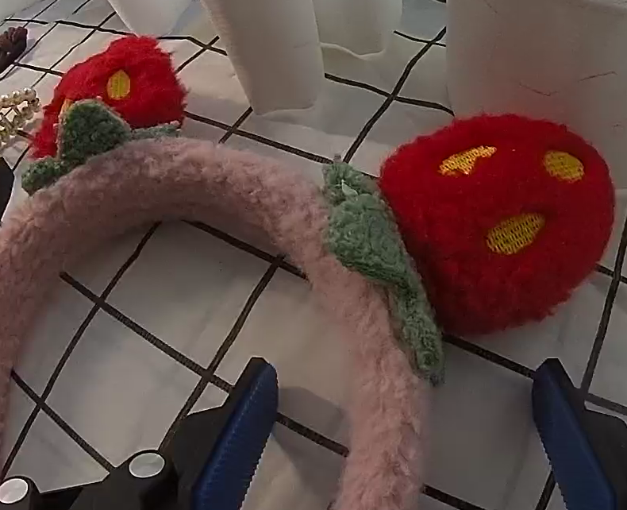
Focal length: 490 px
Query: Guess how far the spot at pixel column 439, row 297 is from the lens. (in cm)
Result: 10.7 cm
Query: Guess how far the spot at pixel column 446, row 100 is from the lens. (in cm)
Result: 16.9 cm
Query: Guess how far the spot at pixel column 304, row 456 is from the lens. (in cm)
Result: 11.6 cm
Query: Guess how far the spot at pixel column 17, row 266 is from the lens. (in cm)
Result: 13.5 cm
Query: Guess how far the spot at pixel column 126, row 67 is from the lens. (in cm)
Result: 15.3 cm
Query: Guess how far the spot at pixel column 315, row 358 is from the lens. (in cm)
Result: 12.9 cm
